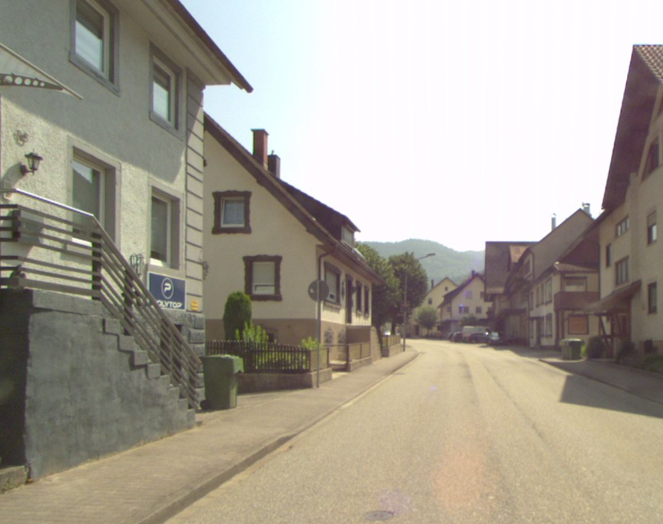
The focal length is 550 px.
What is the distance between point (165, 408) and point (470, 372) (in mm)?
14375

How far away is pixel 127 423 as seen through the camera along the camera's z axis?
7314 millimetres

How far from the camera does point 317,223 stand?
23.9m

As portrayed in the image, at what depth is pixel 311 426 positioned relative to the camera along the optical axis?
9.90m

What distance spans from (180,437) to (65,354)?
2.56 meters

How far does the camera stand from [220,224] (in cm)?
2175

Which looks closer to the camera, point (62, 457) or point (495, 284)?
point (62, 457)

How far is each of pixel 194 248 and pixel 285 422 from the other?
4.05 m

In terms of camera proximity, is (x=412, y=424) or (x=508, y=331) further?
(x=508, y=331)

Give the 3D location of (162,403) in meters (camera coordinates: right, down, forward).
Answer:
(-2.22, 1.98, 8.06)

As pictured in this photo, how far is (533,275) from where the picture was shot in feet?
167

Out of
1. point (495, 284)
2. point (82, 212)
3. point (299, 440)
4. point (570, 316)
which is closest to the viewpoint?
point (299, 440)

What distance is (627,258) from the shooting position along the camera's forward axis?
73.9ft

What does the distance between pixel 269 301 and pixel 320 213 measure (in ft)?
20.7

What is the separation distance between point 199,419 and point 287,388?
4.64m

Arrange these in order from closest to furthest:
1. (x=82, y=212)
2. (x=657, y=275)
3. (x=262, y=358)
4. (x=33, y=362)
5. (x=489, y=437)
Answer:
(x=33, y=362)
(x=489, y=437)
(x=82, y=212)
(x=262, y=358)
(x=657, y=275)

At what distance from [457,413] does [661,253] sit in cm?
1340

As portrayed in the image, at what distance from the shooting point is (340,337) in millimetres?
23609

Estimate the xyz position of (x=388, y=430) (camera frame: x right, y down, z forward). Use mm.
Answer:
(1018, 2905, 9216)

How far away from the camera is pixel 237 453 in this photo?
7566 mm

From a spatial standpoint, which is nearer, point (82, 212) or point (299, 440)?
point (299, 440)

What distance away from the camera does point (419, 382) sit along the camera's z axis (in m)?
17.5

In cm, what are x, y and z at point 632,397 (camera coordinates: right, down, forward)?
(758, 336, 1227)
